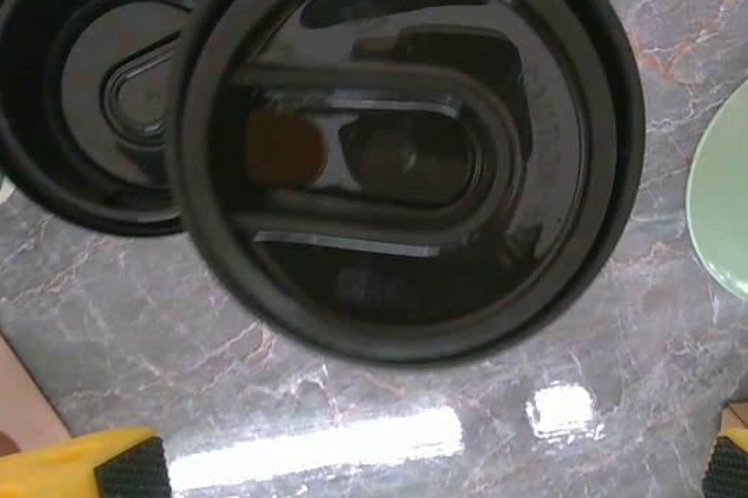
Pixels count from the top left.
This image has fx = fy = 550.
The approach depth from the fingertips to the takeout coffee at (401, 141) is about 0.020 m.
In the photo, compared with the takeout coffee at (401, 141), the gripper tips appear lower.
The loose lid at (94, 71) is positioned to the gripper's left.
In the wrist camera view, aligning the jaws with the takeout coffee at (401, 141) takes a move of 0.006 m to the left and 0.049 m up.
